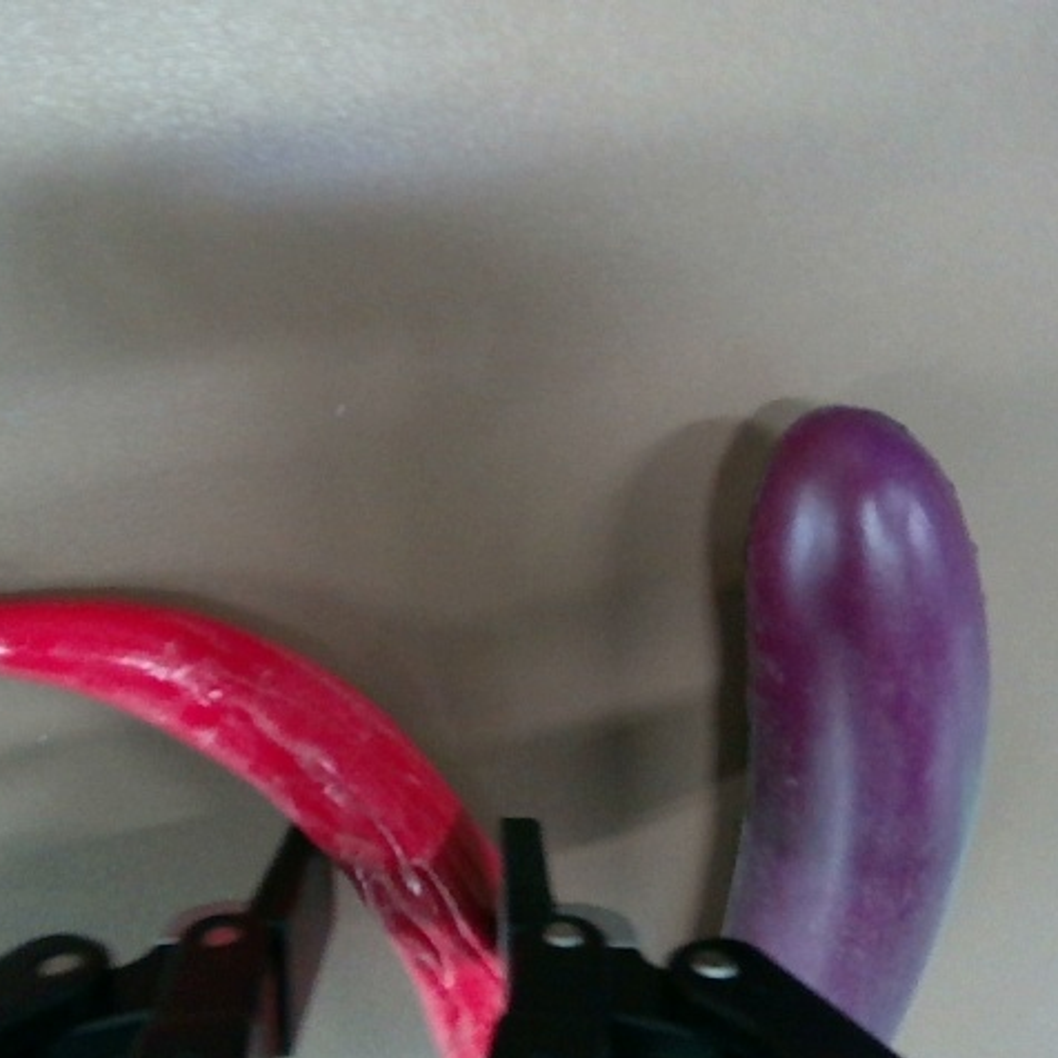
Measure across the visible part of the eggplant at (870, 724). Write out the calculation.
Real size ~ 4.0 cm
Edges: (750, 717), (986, 731)
Apparent size = sqrt((986 - 750)**2 + (731 - 717)**2) = 236 px
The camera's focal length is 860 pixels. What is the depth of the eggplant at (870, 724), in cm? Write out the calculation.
Distance = focal length * real size / apparent size = 860 * 4.0 / 236 = 14.6 cm
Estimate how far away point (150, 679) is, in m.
0.131
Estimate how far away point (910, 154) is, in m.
0.140
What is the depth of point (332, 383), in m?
0.134
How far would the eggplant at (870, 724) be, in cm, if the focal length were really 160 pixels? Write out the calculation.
Distance = focal length * real size / apparent size = 160 * 4.0 / 236 = 2.7 cm
